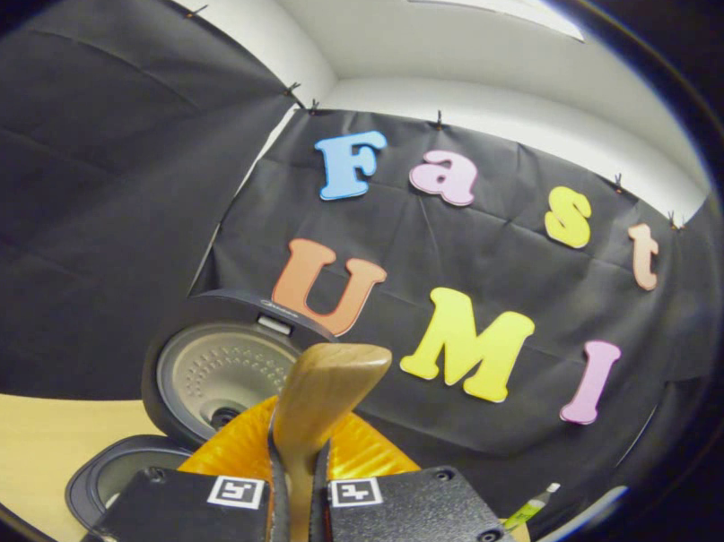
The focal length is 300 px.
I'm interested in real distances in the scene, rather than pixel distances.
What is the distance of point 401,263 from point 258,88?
0.91m

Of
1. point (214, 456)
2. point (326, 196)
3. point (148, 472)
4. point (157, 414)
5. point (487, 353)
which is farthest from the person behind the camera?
point (326, 196)

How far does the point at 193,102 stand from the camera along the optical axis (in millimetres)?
672

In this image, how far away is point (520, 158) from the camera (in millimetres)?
899

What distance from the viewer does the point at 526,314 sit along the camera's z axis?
30.37 inches

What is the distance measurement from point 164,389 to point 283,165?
96.8cm

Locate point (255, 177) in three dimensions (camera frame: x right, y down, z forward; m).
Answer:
(-0.367, -0.391, 0.945)

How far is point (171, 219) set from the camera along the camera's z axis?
0.73 m

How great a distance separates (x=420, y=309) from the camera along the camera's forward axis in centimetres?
82.0

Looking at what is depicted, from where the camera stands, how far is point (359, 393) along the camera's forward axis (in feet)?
0.29

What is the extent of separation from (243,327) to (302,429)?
15.1cm

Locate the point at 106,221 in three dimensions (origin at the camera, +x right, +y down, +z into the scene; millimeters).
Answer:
(-691, -177, 557)

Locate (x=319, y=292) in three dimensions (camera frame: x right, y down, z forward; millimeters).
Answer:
(-122, 71, 836)

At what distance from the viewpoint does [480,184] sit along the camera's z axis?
2.947 ft

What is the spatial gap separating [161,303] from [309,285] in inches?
18.84

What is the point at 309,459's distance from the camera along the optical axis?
0.08 meters

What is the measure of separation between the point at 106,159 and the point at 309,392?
897 mm

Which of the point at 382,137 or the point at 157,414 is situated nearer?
the point at 157,414

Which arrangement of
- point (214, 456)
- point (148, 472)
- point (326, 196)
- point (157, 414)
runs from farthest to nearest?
point (326, 196), point (157, 414), point (214, 456), point (148, 472)

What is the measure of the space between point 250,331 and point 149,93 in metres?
0.93

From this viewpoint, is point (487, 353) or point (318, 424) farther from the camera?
point (487, 353)

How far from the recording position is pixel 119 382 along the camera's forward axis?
2.058 ft
